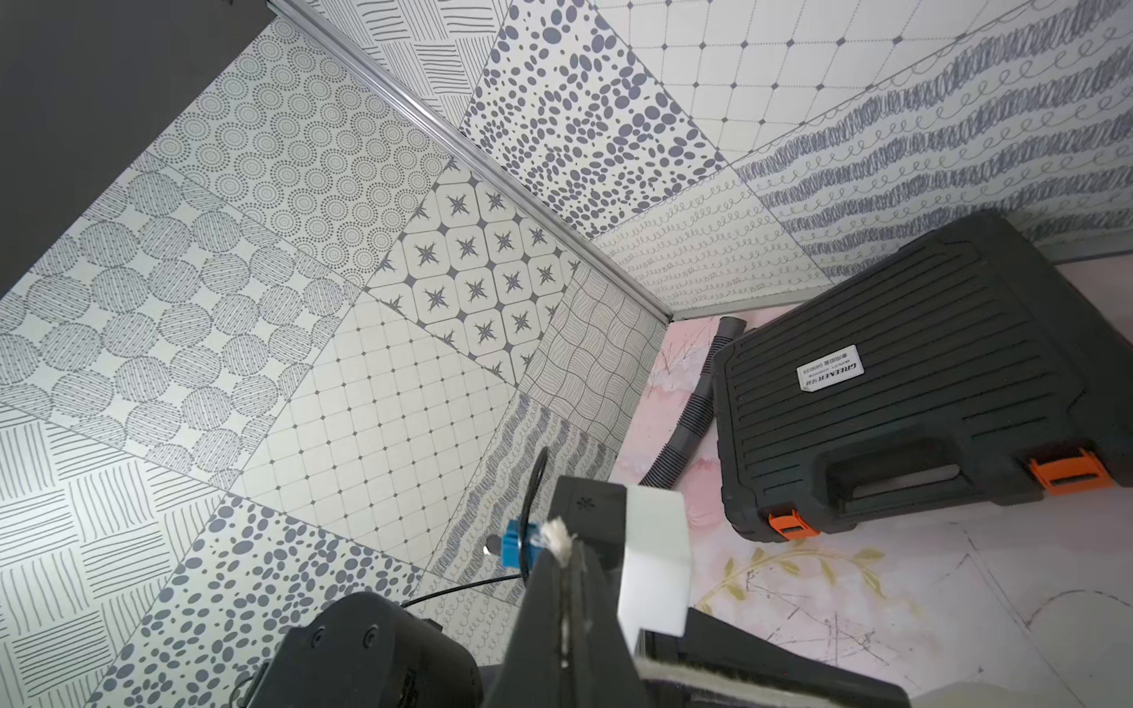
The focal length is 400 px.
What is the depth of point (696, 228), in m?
0.698
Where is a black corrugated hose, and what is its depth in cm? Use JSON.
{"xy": [692, 422], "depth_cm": 68.6}
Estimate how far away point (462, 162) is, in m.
0.810
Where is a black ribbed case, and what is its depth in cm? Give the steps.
Position in the image: (907, 379)
Edges: (900, 248), (940, 507)
Size in pixels = √((940 − 900)² + (507 − 248)²) = 262 px
True size ≈ 28.5 cm
Distance = focal length × true size / size in pixels = 400 × 28.5 / 262 = 43.5 cm
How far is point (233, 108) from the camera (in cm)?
63.9
